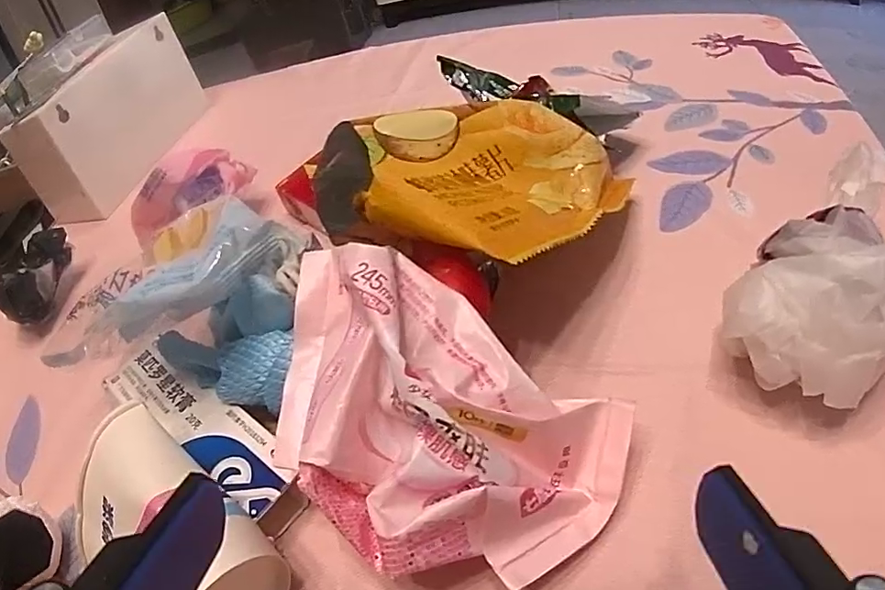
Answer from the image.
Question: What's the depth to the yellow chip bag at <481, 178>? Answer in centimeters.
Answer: Roughly 22.6 cm.

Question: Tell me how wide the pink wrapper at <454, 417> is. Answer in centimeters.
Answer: It's about 8.1 cm across.

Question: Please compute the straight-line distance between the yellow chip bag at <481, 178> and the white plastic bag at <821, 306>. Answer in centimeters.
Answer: I get 13.9 cm.

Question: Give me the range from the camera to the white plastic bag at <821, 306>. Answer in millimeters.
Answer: 160 mm from the camera.

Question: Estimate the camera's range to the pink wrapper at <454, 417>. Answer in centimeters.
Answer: That's 16.6 cm.

